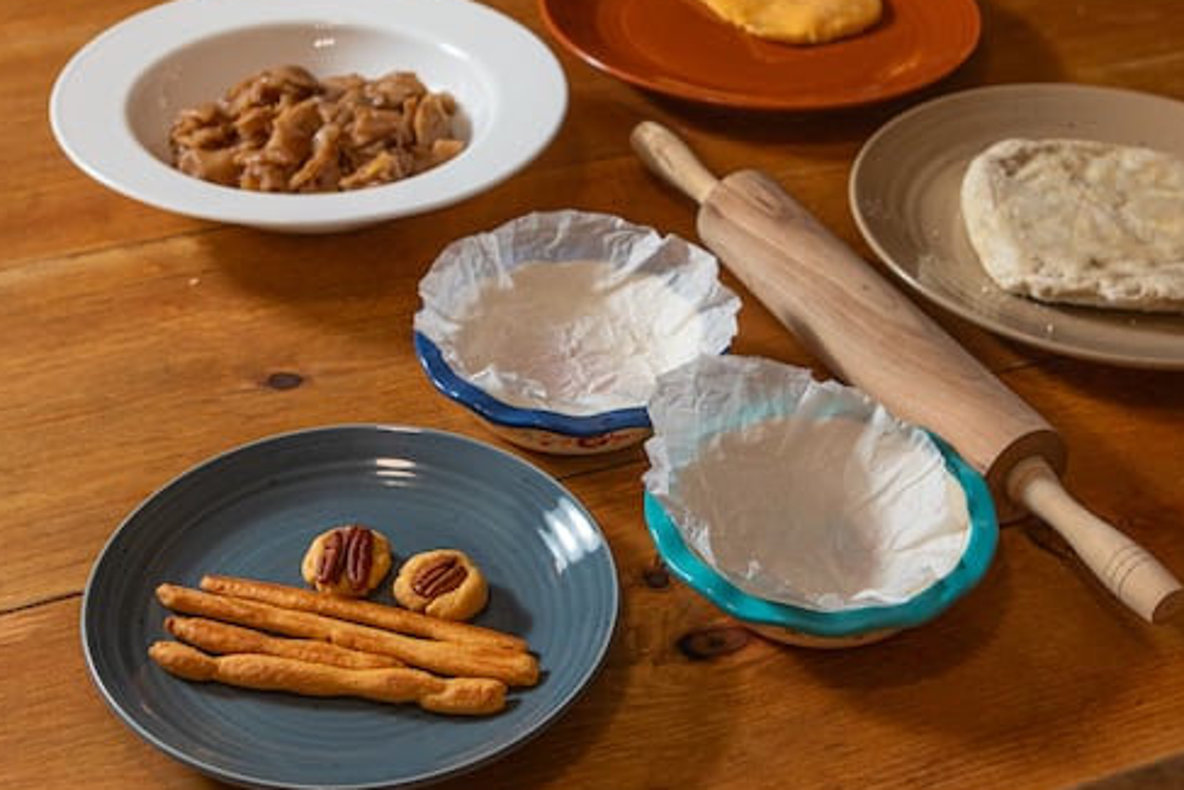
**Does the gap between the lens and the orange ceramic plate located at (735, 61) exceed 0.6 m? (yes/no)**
yes

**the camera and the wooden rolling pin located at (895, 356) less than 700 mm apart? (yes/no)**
no

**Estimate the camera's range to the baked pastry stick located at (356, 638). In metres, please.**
1.041

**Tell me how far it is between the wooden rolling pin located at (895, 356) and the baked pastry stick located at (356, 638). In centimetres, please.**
29.9

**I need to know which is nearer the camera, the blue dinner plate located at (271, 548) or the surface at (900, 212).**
blue dinner plate located at (271, 548)

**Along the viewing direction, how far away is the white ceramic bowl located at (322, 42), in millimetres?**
1412

